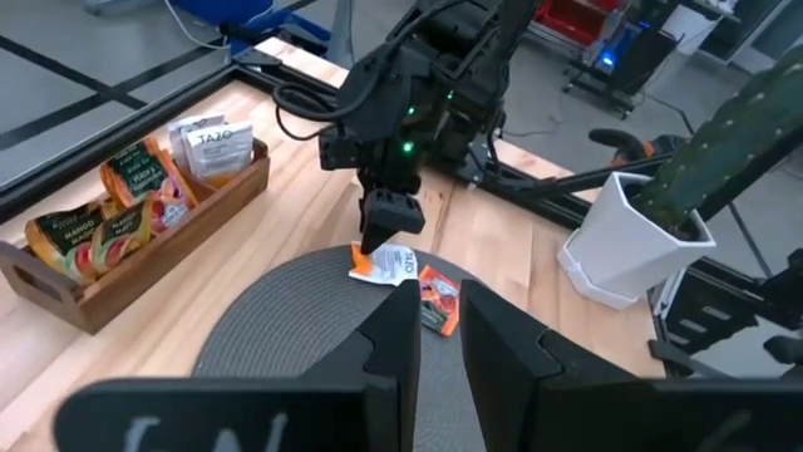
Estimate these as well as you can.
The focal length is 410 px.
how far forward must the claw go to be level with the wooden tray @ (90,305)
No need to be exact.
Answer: 18 centimetres.
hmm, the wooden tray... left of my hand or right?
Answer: Left.
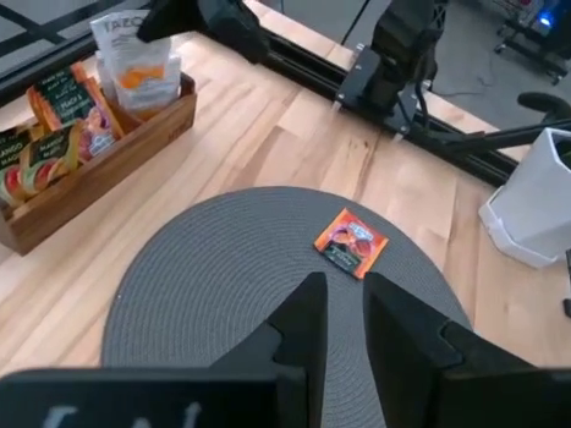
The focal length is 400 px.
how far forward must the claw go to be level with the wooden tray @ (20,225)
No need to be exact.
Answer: 20 centimetres.
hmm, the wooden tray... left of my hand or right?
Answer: Left.
